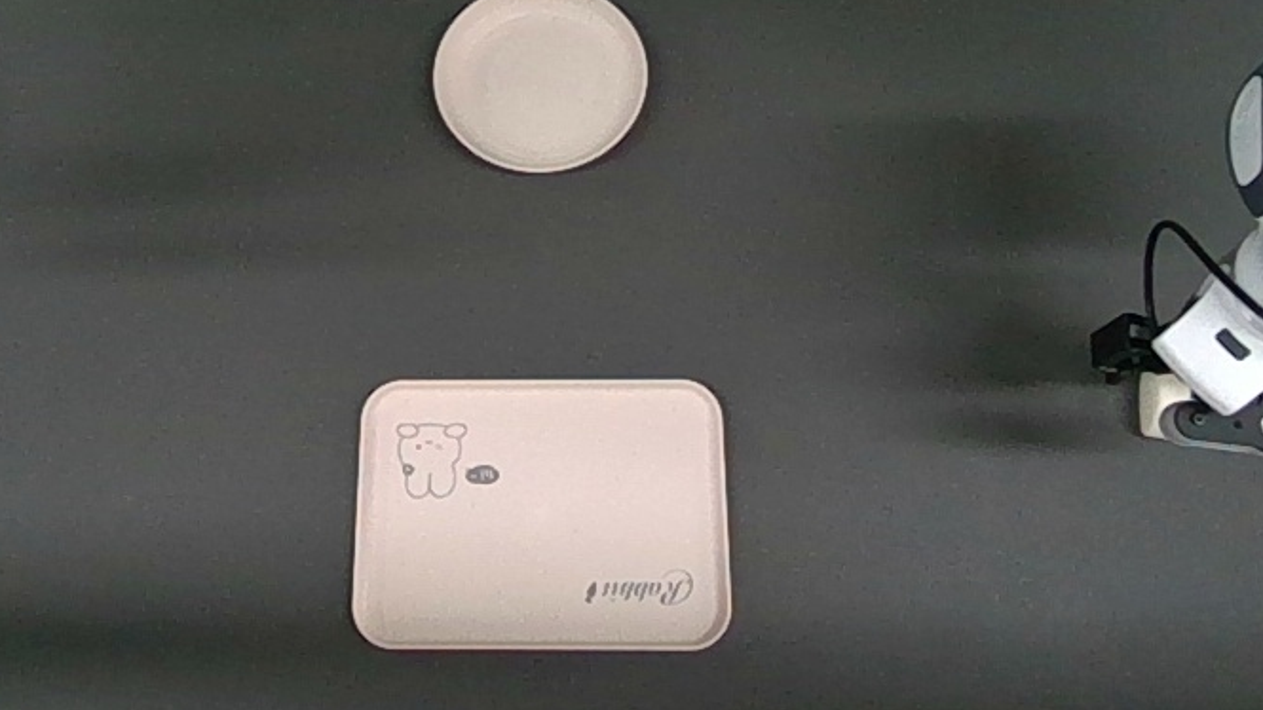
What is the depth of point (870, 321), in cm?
107.1
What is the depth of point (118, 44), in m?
1.196
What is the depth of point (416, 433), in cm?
105.3
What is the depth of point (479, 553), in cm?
101.7
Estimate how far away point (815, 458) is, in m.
1.032
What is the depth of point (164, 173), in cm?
115.0
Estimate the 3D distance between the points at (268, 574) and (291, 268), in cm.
26.6
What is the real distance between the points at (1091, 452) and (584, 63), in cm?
55.1
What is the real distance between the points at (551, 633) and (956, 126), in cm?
57.6
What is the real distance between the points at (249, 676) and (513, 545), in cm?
23.5
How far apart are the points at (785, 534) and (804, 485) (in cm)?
4.4
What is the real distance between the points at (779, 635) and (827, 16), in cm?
56.5
